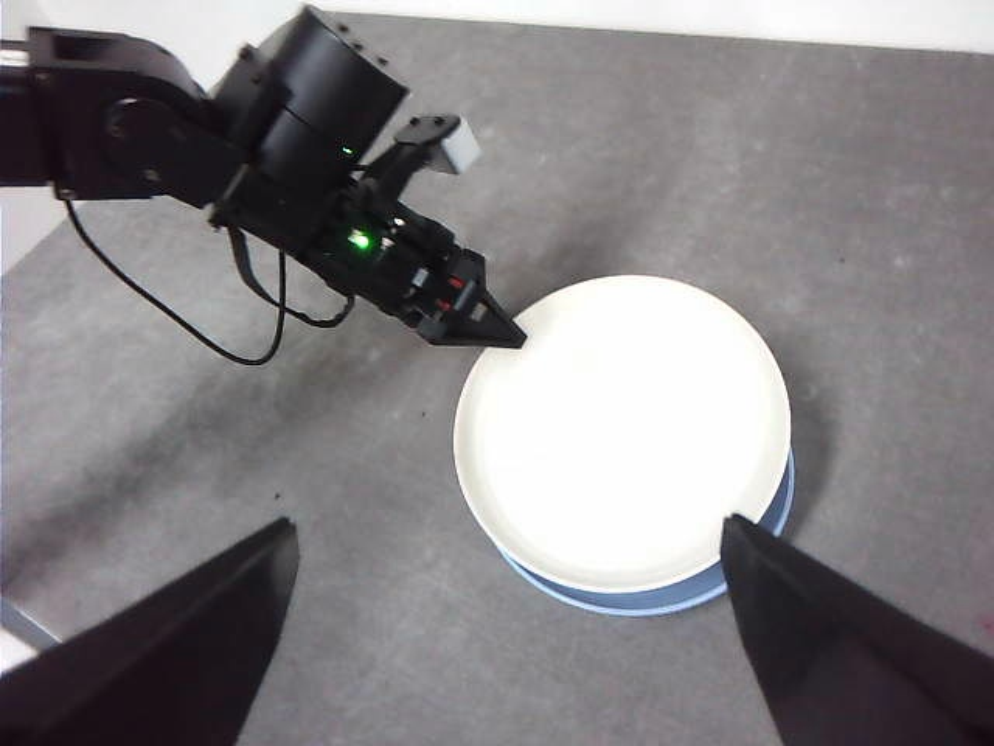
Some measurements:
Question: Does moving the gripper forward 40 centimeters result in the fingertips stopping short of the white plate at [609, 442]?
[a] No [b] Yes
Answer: [a] No

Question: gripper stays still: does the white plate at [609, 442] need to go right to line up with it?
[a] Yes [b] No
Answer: [b] No

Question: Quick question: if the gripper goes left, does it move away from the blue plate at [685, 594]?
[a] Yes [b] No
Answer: [a] Yes

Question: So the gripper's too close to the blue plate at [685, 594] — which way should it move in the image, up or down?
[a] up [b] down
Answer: [a] up

